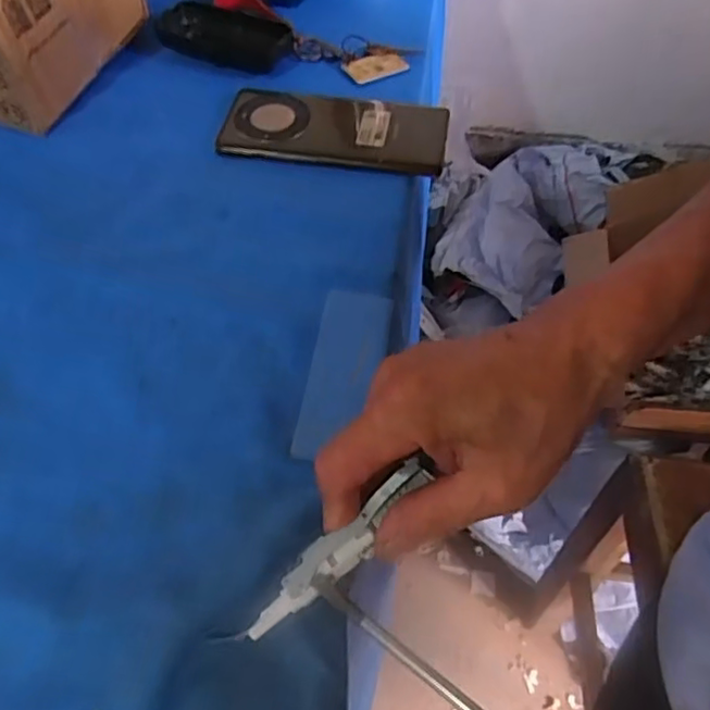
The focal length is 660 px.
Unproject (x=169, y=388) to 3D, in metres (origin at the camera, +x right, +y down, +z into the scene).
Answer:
(-0.104, 0.018, 0.375)

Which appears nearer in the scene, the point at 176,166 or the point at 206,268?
the point at 206,268

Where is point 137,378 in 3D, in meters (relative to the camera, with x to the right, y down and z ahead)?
(-0.122, 0.012, 0.377)

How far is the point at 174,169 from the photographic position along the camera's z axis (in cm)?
47.9

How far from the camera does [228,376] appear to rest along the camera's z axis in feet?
1.25

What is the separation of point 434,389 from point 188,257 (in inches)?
8.84

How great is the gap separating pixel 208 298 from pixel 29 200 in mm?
150

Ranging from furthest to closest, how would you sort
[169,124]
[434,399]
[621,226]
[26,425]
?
[621,226] → [169,124] → [26,425] → [434,399]

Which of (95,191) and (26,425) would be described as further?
(95,191)

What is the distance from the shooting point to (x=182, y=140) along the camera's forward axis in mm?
498

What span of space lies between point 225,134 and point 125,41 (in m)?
0.15

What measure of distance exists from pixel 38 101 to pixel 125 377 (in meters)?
0.25

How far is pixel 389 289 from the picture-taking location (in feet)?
1.34

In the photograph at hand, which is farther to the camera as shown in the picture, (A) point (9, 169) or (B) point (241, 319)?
(A) point (9, 169)

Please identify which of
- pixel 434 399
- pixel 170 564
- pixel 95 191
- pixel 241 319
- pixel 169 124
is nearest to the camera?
pixel 434 399

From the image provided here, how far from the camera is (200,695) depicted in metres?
0.28

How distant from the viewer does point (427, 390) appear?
0.27 metres

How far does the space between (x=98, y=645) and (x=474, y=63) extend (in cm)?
88.3

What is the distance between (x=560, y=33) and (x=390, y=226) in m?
0.62

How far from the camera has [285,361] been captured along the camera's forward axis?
0.38m

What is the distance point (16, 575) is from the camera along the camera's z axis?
1.009ft

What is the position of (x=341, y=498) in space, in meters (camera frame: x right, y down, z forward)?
(-0.005, 0.060, 0.285)

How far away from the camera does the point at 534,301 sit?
3.316 feet
